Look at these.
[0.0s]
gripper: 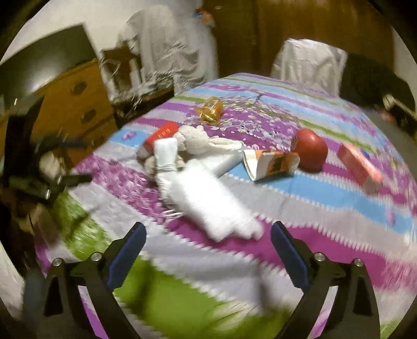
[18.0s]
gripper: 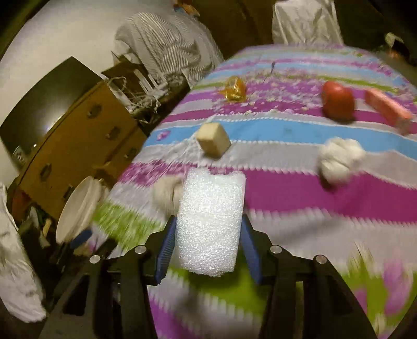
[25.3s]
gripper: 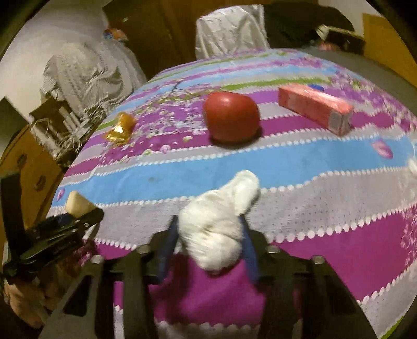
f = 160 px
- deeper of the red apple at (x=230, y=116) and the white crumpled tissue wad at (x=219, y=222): the red apple
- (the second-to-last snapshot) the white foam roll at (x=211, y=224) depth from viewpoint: 11.2 centimetres
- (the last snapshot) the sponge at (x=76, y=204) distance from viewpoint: 14.8 centimetres
